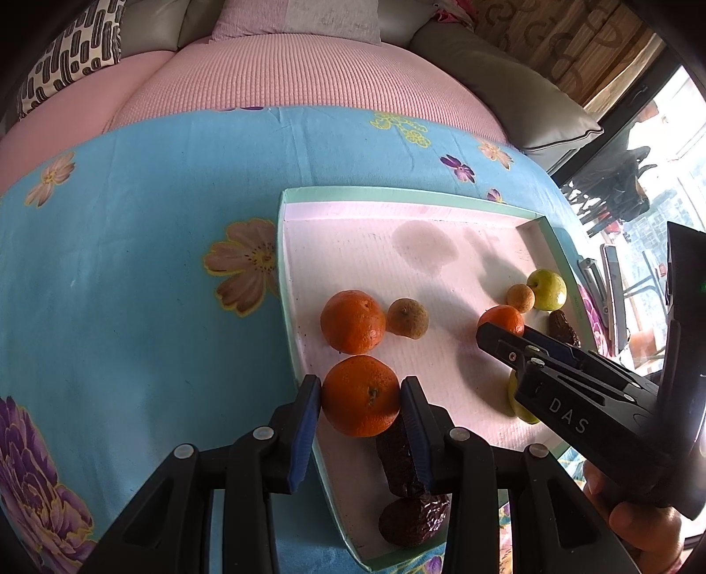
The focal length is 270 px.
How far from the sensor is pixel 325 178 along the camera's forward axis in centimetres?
20.6

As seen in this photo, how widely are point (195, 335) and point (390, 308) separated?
0.12 m

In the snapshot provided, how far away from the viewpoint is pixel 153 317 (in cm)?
13.3

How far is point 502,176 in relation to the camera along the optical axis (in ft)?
1.00

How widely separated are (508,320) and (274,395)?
0.509 feet

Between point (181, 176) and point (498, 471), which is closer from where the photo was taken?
point (498, 471)

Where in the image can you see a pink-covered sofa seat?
(309,71)

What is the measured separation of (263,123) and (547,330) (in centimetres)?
35.1

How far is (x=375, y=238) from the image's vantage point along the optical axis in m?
0.19

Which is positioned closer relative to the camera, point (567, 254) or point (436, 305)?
point (436, 305)

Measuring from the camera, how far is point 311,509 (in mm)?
122

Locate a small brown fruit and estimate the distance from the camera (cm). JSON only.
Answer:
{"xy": [408, 317], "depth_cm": 15.5}

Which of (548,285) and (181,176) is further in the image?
(548,285)

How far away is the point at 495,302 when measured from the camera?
20.9cm

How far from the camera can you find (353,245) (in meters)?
0.19

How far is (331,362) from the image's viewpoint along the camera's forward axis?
15.4 cm

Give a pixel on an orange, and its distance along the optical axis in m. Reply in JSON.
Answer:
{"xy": [361, 400], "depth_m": 0.110}

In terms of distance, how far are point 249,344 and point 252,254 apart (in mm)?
61

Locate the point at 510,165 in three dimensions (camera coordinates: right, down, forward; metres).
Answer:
(0.241, -0.230, 0.331)

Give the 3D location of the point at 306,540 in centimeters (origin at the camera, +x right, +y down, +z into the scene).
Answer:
(-2.9, 13.2, 11.3)
